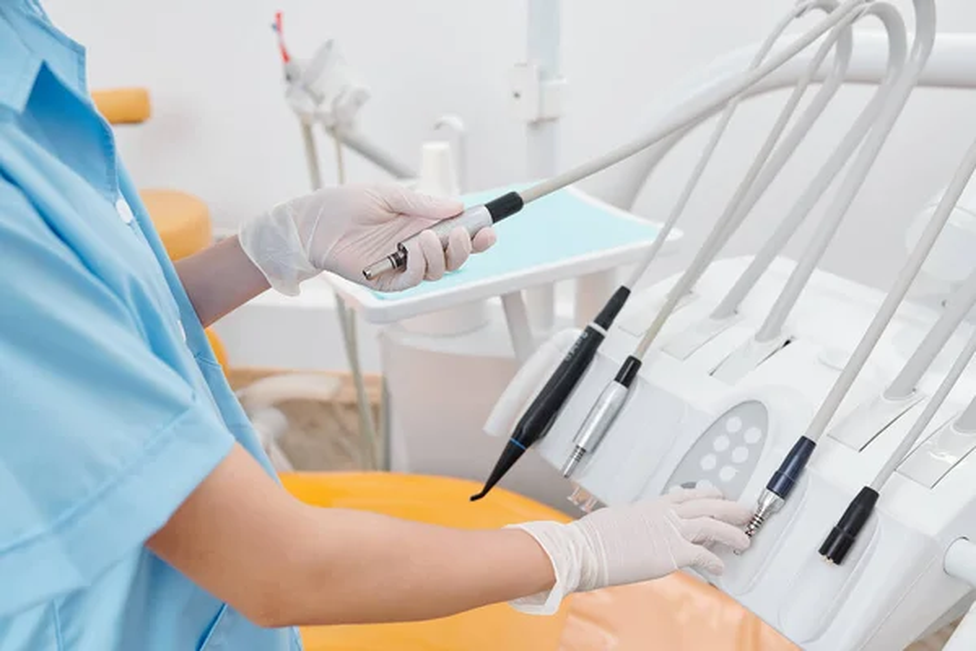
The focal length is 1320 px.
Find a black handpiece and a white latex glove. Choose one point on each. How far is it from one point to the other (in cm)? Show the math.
Black handpiece: at (555, 391), depth ≈ 99.7 cm
White latex glove: at (357, 236), depth ≈ 96.3 cm
Gap across the image ≈ 18.6 cm
Depth gap = 99.7 − 96.3 = 3.4 cm
Distance = √(gap across the image² + depth gap²) = √(18.6² + 3.4²) = 18.9 cm
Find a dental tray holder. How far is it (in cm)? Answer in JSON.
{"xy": [521, 261], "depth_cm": 114.3}
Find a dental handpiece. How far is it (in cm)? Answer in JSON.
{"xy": [448, 227], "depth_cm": 88.9}
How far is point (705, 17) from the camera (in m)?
1.523
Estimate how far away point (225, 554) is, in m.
0.736
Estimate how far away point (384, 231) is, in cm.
95.8
